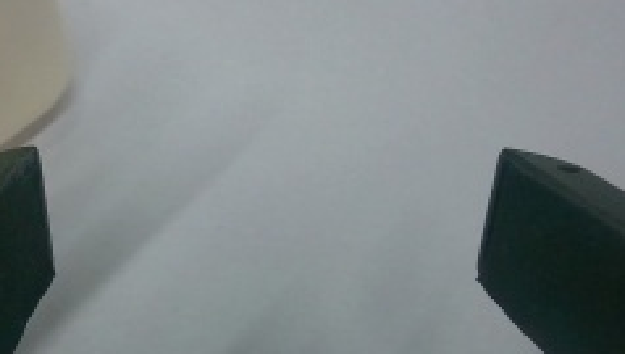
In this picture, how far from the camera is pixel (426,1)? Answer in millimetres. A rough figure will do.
222 mm.

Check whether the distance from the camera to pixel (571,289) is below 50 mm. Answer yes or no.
No.

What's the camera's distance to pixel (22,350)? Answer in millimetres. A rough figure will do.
Somewhere near 128 mm.

